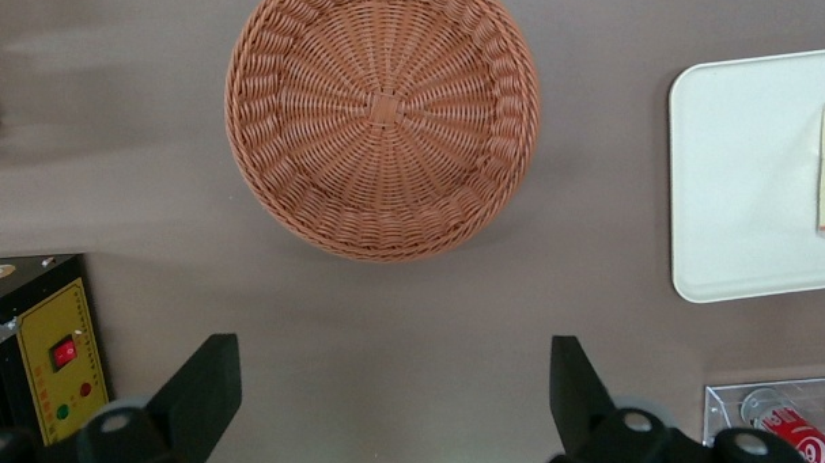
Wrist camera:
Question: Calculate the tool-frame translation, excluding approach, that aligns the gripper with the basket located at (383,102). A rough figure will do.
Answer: It's 4 centimeters to the left and 6 centimeters up in the gripper's frame.

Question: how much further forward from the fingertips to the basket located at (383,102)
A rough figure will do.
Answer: 38 centimeters or so.

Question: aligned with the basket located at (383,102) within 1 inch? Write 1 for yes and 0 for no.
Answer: 0

